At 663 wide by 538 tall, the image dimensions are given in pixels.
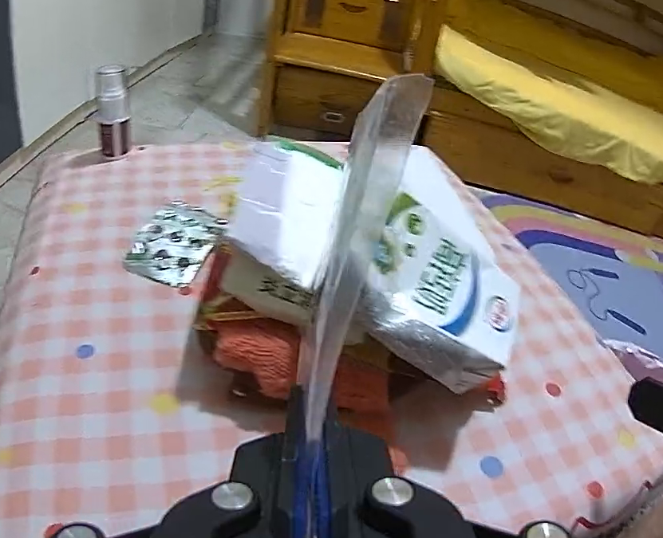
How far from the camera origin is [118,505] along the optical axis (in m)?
0.201

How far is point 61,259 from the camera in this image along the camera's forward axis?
0.330m

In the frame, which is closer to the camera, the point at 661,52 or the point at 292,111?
the point at 292,111

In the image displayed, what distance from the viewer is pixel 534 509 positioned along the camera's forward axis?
235mm

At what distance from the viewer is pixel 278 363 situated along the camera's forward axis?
242 millimetres

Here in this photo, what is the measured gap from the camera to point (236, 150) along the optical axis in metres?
0.506

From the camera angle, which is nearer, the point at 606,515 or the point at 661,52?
the point at 606,515

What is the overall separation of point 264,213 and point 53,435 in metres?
0.168

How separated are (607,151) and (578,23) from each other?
5.025 ft

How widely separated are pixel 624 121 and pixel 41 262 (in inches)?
67.47

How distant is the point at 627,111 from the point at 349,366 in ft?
6.221

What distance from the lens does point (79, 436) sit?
0.225 metres

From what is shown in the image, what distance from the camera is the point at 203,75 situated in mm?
1945

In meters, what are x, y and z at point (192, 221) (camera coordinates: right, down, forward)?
(-0.108, -0.037, 0.373)

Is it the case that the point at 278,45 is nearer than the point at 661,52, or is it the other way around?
the point at 278,45

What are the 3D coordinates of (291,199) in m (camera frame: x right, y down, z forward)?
(-0.023, -0.041, 0.285)

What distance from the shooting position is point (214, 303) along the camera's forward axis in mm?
267

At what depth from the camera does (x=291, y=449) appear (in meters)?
0.091

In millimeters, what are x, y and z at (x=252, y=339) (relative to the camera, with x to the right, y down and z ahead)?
(-40, 36, 248)

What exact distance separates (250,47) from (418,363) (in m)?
2.553

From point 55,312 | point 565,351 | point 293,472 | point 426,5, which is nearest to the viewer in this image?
point 293,472

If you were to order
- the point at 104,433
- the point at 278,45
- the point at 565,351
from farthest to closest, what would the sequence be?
1. the point at 278,45
2. the point at 565,351
3. the point at 104,433

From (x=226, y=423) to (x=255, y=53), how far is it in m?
2.414
